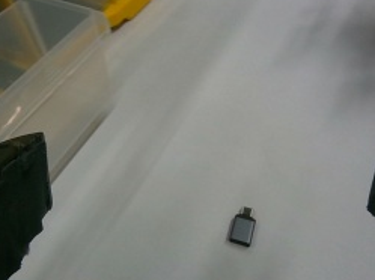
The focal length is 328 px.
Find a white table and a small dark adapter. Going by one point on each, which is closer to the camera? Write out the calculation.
White table: pixel (326, 89), depth: about 30.6 cm
Small dark adapter: pixel (241, 229), depth: about 22.0 cm
Comparison: 22.0 < 30.6
Closer: small dark adapter
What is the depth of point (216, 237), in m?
0.22
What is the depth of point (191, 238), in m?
0.22
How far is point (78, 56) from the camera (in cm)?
20.7
